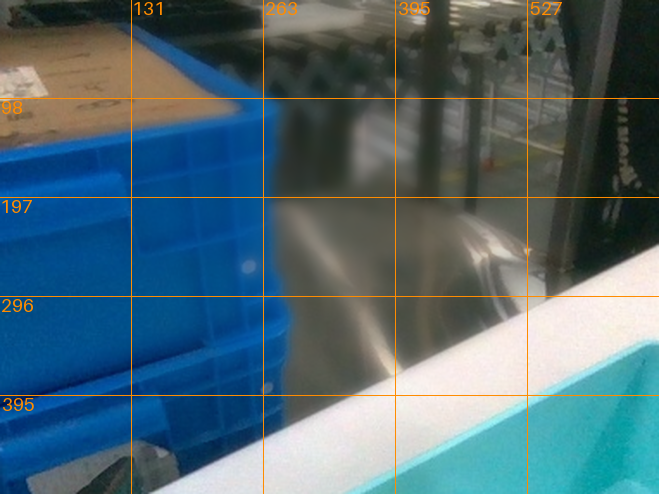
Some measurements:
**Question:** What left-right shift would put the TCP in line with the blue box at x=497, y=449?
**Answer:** 5.3 centimeters right

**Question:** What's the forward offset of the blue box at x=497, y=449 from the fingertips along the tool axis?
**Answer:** 18.2 centimeters

